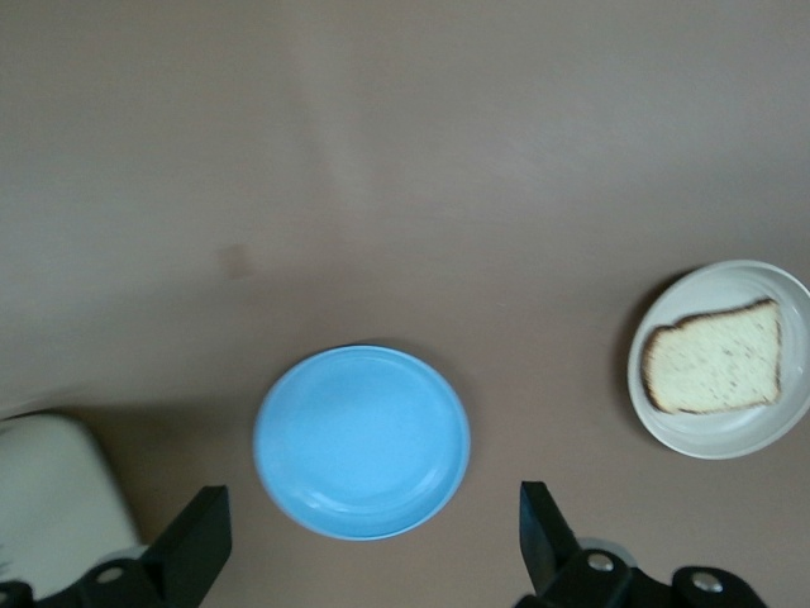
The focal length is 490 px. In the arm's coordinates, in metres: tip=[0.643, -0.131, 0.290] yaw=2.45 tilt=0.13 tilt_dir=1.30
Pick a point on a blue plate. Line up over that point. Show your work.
Blue plate: at (361, 437)
Going straight down, the gripper lands at: (379, 309)
Gap right in the picture ≈ -0.022 m
Gap up in the picture ≈ -0.125 m
Picture right, in the arm's axes = (cos(yaw), sin(yaw)) = (cos(2.45), sin(2.45)) = (-0.770, 0.638)
Picture up, in the arm's axes = (-sin(yaw), cos(yaw)) = (-0.638, -0.770)
Move = gap right × picture right + gap up × picture up = -0.022 × (-0.770, 0.638) + (-0.125) × (-0.638, -0.770) = (0.097, 0.082) m
New position = tip + move = (0.643, -0.131) + (0.097, 0.082) = (0.740, -0.049) m
Length of the move = √(0.097² + 0.082²) = 0.127 m
Lined up to begin with (within 0.02 m)? 0.127 ≥ 0.02, so no
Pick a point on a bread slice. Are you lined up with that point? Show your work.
Bread slice: at (713, 361)
Going straight down, the gripper lands at: (379, 309)
Gap right in the picture ≈ 0.316 m
Gap up in the picture ≈ -0.057 m
Picture right, in the arm's axes = (cos(yaw), sin(yaw)) = (cos(2.45), sin(2.45)) = (-0.770, 0.638)
Picture up, in the arm's axes = (-sin(yaw), cos(yaw)) = (-0.638, -0.770)
Move = gap right × picture right + gap up × picture up = 0.316 × (-0.770, 0.638) + (-0.057) × (-0.638, -0.770) = (-0.207, 0.245) m
New position = tip + move = (0.643, -0.131) + (-0.207, 0.245) = (0.436, 0.114) m
Length of the move = √((-0.207)² + 0.245²) = 0.321 m
Lined up (within 0.02 m)? 0.321 ≥ 0.02, so no
